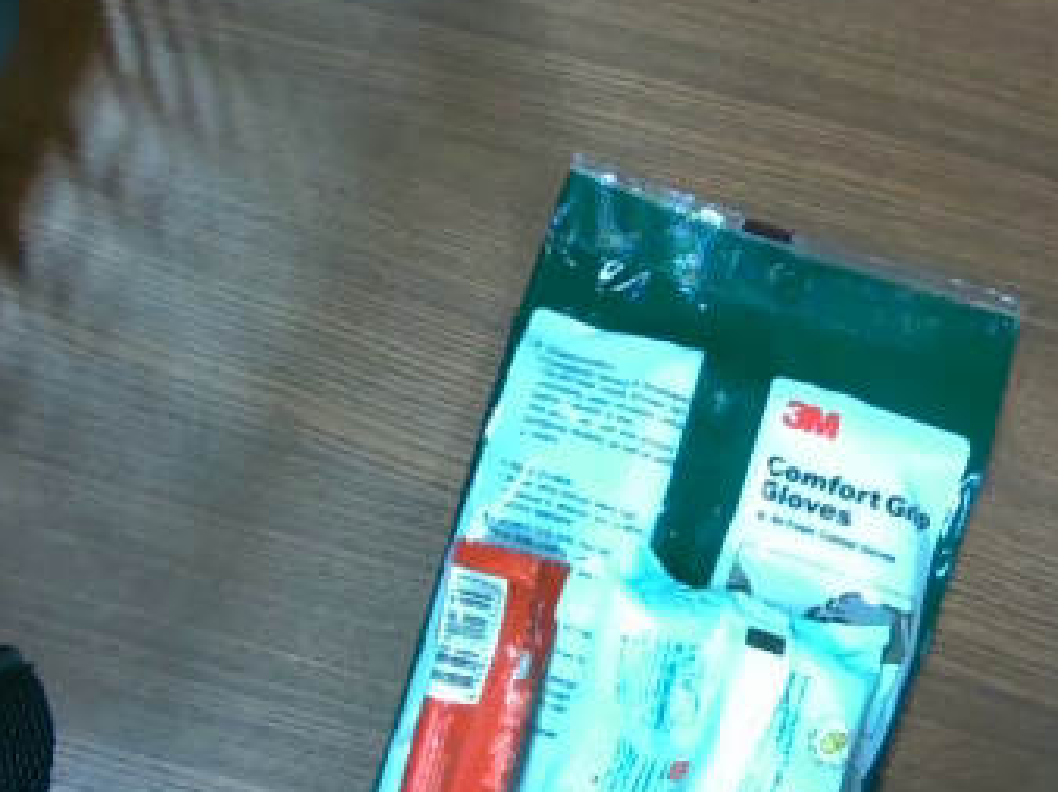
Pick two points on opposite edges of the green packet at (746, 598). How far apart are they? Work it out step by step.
Actual size ≈ 13.6 cm
Edges: (461, 508), (921, 654)
Size in the image = √((921 - 461)² + (654 - 508)²) = 483 px
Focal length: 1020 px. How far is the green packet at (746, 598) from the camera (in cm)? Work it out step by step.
Depth = focal length × actual size / size in the image = 1020 × 13.6 / 483 = 28.7 cm
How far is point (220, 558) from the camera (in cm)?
28.7
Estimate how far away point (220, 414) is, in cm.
29.4
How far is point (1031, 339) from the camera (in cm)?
30.6
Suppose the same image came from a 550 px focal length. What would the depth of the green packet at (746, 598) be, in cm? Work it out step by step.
Depth = focal length × actual size / size in the image = 550 × 13.6 / 483 = 15.5 cm
